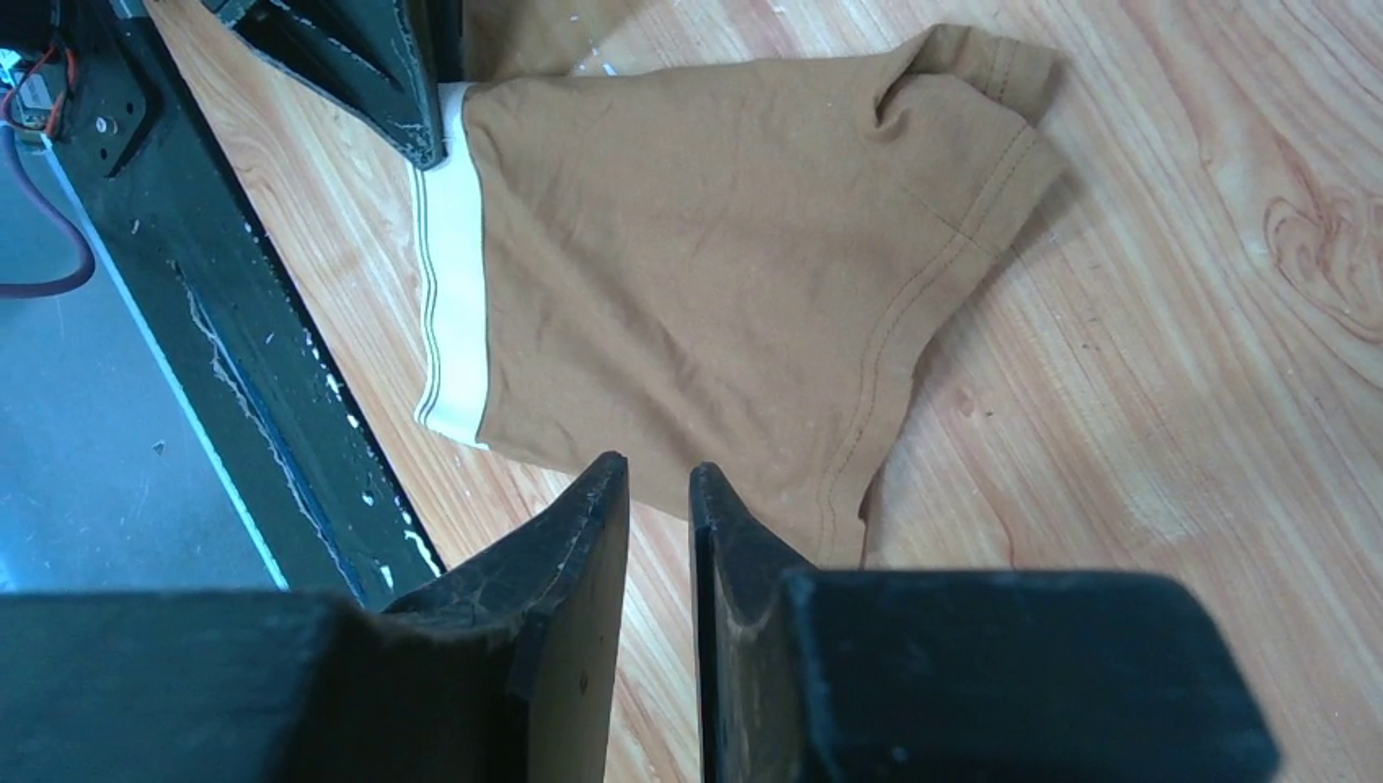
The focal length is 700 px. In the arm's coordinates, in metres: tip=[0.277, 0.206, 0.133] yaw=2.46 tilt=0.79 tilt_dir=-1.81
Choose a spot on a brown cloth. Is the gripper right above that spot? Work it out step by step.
Brown cloth: pixel (755, 212)
Where the gripper would land: (798, 382)
Offset right in the image ≈ -0.017 m
Offset up in the image ≈ 0.061 m
Image right, in the arm's axes = (cos(yaw), sin(yaw)) = (cos(2.46), sin(2.46)) = (-0.777, 0.630)
Image up, in the arm's axes = (-sin(yaw), cos(yaw)) = (-0.630, -0.777)
Move = offset right × image right + offset up × image up = -0.017 × (-0.777, 0.630) + 0.061 × (-0.630, -0.777) = (-0.025, -0.058) m
Goal = tip + move = (0.277, 0.206) + (-0.025, -0.058) = (0.252, 0.148) m
Distance to move = √((-0.025)² + (-0.058)²) = 0.063 m
Lined up (within 0.02 m)? 0.063 ≥ 0.02, so no
